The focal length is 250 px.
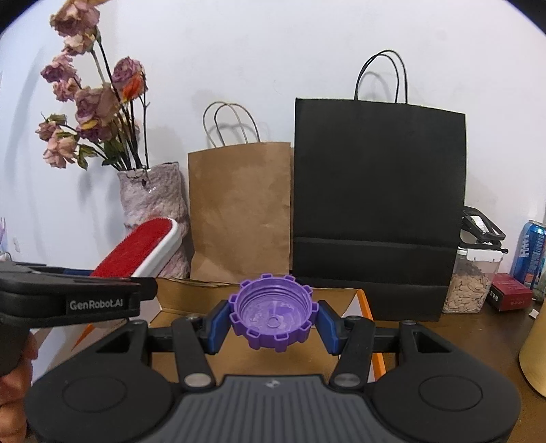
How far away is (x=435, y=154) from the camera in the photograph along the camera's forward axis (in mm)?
277

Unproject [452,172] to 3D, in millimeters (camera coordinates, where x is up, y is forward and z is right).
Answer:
(102, 275, 244)

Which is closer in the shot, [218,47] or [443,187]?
[443,187]

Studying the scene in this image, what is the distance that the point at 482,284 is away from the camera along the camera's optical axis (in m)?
0.321

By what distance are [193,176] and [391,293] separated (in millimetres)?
404

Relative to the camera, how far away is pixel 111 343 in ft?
0.226

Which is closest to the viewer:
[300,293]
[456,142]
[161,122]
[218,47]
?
[300,293]

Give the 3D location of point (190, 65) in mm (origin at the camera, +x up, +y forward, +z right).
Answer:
(373, 407, -174)

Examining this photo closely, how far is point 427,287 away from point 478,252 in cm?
10.3

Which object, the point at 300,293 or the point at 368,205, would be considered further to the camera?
the point at 368,205

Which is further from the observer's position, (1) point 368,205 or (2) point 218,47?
(2) point 218,47

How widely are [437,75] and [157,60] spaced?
0.578 metres

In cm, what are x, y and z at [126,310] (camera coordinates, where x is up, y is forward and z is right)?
(-3.7, 12.2, -8.3)

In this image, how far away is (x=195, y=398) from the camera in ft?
0.156

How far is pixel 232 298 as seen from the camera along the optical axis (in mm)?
140

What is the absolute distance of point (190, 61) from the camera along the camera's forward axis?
1.322ft

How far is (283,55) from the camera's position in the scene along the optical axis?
0.367 m

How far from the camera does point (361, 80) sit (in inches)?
14.02

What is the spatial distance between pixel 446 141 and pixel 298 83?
0.268 m

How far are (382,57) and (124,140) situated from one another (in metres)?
0.493

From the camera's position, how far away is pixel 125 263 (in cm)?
18.6

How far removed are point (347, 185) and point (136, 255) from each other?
10.58 inches

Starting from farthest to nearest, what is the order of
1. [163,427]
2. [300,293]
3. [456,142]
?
[456,142]
[300,293]
[163,427]
